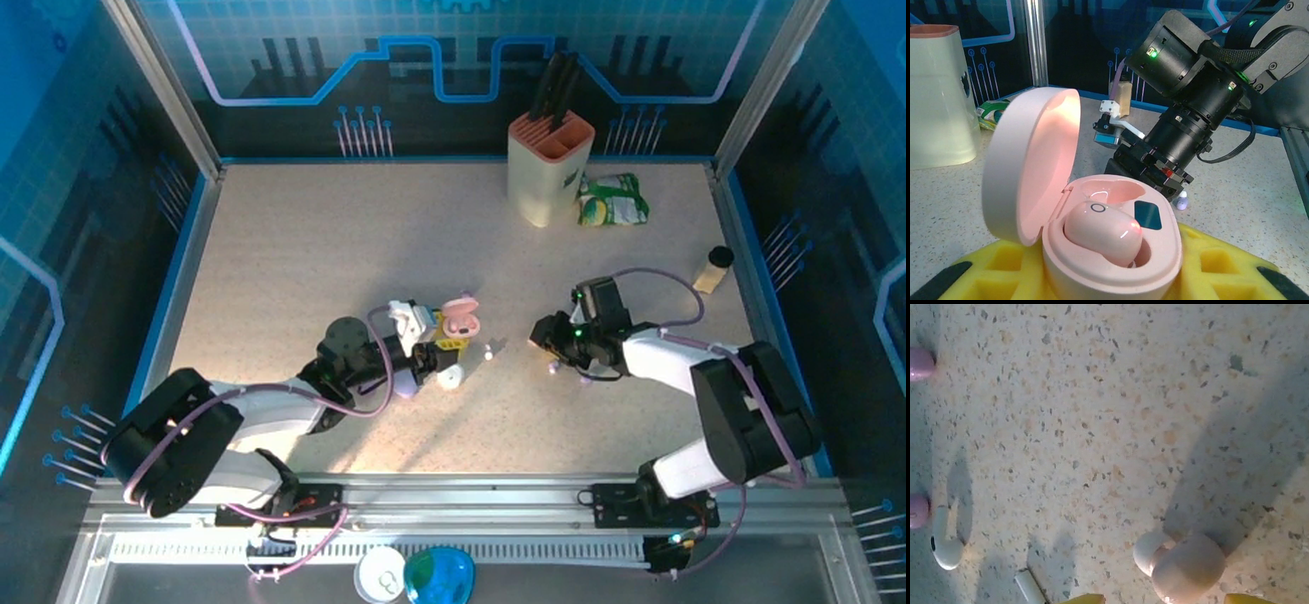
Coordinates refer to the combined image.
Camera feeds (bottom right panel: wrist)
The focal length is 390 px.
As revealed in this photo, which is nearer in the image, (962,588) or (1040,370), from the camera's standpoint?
(1040,370)

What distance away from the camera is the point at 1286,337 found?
0.261 ft

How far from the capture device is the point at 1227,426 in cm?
9.3

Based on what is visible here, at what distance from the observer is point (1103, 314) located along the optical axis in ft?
0.383

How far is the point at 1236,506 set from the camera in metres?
0.095

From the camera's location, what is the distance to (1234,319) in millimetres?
88

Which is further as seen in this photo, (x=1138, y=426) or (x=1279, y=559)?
(x=1138, y=426)

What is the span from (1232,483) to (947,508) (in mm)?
170

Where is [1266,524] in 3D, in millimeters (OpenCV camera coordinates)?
(37, 17, 90)

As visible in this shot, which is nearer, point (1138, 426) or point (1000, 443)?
point (1138, 426)

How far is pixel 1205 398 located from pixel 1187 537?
3.7 cm

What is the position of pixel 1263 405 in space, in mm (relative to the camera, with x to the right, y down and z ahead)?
(35, -11, 86)

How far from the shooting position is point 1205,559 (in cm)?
9.4

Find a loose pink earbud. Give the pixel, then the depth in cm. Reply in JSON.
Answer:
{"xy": [1183, 568], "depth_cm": 9.3}

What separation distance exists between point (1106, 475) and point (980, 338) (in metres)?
0.084

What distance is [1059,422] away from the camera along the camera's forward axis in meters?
0.140

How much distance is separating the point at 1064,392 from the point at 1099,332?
2.5cm

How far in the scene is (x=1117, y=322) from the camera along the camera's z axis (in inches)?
4.46
